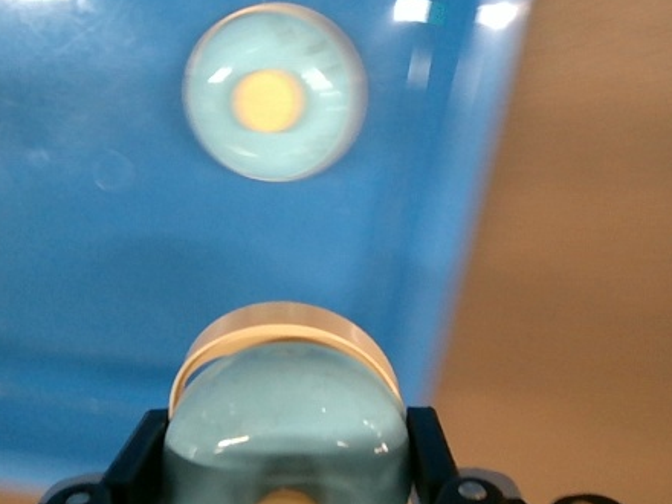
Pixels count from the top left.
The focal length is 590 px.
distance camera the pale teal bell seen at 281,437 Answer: 123 mm
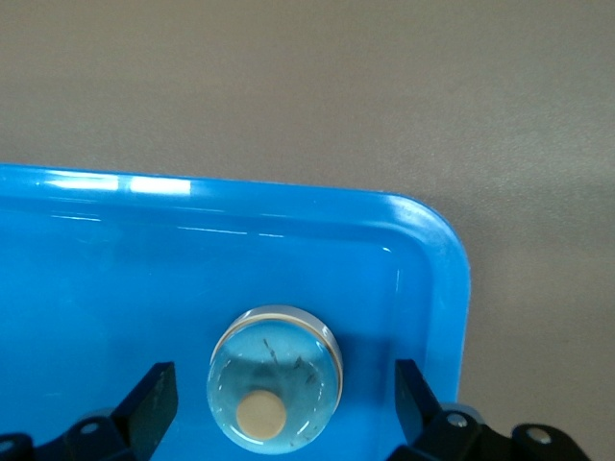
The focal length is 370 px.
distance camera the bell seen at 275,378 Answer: 148 mm
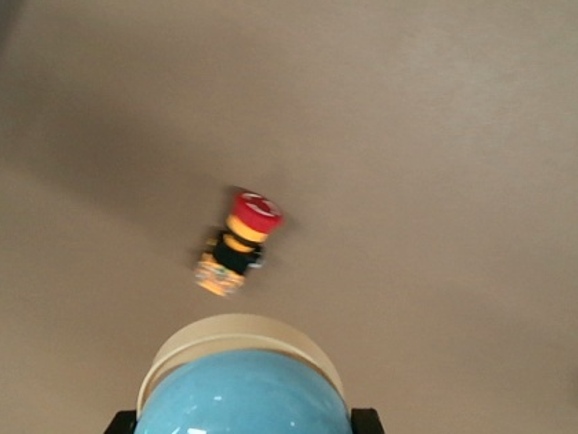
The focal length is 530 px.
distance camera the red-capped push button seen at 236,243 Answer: 393 mm
